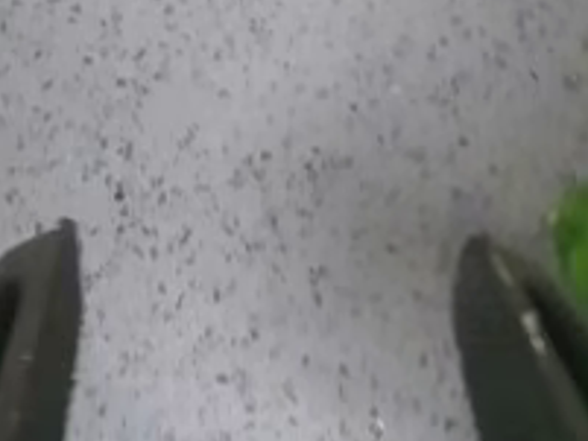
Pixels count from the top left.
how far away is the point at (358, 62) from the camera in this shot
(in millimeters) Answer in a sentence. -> From the lens, the point at (358, 62) is about 305 mm away.
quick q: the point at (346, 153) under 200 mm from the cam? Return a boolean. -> false
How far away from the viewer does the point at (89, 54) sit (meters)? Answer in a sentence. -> The distance from the camera to the point at (89, 54) is 0.309 m.
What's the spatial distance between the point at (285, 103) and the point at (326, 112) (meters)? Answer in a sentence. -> The straight-line distance between the point at (285, 103) and the point at (326, 112) is 0.013 m.
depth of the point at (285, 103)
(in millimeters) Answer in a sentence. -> The point at (285, 103) sits 304 mm from the camera.
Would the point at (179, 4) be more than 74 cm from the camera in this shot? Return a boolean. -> false
